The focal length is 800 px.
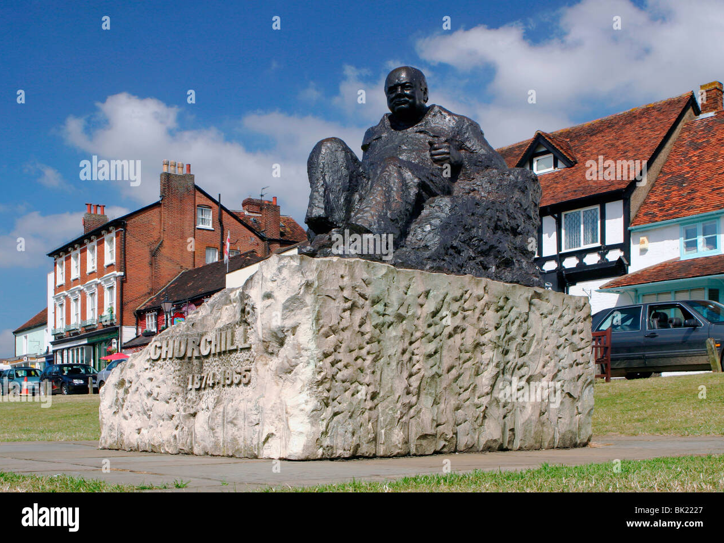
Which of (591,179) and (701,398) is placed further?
(591,179)

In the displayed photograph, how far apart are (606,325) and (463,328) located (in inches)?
486

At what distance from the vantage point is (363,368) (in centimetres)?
560

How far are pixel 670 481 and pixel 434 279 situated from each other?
9.21 feet

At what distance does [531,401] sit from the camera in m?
6.83

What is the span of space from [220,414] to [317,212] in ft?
6.44

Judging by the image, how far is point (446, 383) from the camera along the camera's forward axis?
6148mm

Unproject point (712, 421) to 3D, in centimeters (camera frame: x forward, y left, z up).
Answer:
(946, -413, -176)

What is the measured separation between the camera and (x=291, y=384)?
17.7 feet

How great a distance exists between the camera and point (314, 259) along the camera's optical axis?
551 cm

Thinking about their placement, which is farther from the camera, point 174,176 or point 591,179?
point 174,176

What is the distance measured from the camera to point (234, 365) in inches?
237

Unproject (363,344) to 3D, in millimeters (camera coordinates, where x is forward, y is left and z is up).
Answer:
(5625, -8, -511)

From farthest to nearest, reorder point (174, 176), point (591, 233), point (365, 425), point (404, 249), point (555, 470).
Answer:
point (174, 176) > point (591, 233) > point (404, 249) > point (365, 425) > point (555, 470)

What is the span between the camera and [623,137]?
2947 cm

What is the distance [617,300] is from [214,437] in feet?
75.5

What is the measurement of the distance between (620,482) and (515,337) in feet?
10.4

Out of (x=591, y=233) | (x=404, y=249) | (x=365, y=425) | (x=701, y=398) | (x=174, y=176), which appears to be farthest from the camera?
(x=174, y=176)

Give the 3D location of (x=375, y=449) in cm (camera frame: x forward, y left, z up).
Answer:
(559, -9, -124)

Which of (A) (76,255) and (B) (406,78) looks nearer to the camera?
(B) (406,78)

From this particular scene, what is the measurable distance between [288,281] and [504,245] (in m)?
2.59

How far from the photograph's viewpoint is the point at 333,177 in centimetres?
709
